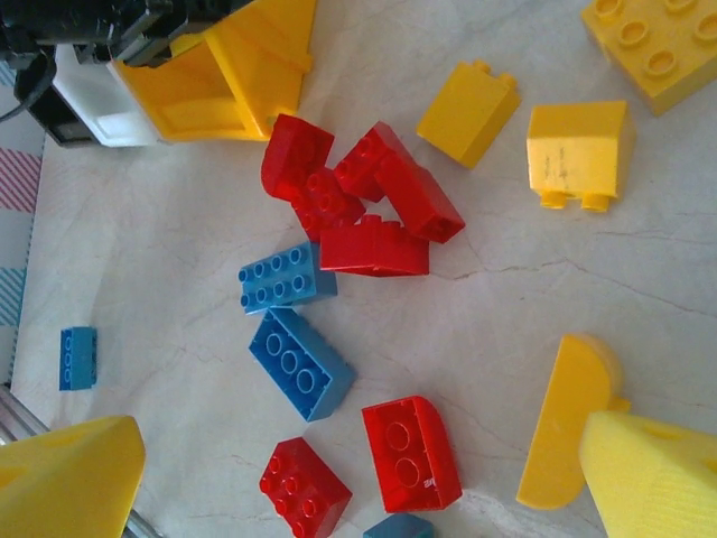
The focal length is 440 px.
Operator: If the yellow bricks located at (469, 109) had been mistakenly moved to exactly where the blue bricks located at (300, 364) is, which way would it need to go back in the image, right or left?
Robot: right
Operator: To switch this shot from landscape to portrait, suppose you rotate it a quarter turn to the right, clockwise. Would the blue bricks located at (300, 364) then sit above or below the yellow bricks located at (469, 109)?
Robot: above
Operator: Picture a shutter sliding down over the image from the top. Which gets covered first: the yellow bricks located at (469, 109) or the blue bricks located at (300, 364)?
Robot: the yellow bricks
